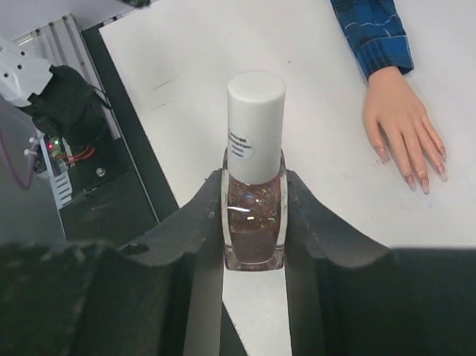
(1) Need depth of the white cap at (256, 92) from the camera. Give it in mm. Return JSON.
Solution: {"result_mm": 96}
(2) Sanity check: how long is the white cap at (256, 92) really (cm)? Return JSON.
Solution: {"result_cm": 3.3}
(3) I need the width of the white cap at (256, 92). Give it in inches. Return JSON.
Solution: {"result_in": 0.6}
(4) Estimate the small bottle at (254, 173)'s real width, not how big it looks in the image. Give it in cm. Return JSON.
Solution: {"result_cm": 2.0}
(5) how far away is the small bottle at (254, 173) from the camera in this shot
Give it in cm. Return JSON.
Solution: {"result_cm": 10.8}
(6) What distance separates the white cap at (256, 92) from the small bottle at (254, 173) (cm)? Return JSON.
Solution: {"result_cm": 2.5}
